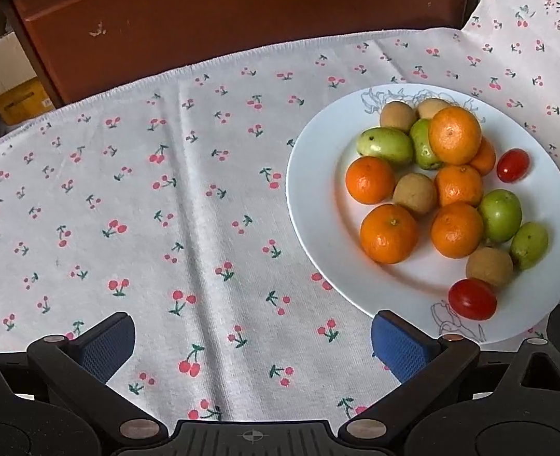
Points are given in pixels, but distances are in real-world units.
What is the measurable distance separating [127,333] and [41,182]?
21.9cm

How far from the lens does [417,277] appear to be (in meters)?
0.208

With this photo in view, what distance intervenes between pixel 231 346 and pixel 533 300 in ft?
0.574

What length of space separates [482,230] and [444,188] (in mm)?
35

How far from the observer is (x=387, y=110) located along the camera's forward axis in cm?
25.3

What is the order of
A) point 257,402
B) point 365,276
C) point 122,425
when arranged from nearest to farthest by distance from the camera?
point 122,425
point 257,402
point 365,276

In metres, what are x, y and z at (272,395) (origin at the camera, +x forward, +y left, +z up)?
(0.185, 0.003, -0.085)

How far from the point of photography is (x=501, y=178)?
0.237 meters

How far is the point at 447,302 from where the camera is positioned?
0.194m

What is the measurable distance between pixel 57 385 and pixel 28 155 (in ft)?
1.000

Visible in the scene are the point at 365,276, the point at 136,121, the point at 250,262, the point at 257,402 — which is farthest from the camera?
the point at 136,121

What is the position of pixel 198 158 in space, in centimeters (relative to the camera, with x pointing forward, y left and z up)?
(27.2, 5.9, 5.0)

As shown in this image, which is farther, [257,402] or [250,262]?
[250,262]

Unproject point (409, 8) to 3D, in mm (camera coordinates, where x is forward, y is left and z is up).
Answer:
(331, -134, 220)

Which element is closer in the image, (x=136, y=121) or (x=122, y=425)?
(x=122, y=425)

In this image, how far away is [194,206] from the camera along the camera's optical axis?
25.2cm

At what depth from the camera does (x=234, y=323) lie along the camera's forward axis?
0.678ft

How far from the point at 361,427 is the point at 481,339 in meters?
0.146

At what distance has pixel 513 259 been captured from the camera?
0.200 meters

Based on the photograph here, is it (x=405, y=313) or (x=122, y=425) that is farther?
(x=405, y=313)

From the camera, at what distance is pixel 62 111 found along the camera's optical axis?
1.022 feet

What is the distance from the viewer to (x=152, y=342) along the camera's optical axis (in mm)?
202

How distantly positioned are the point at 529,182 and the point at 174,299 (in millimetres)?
254
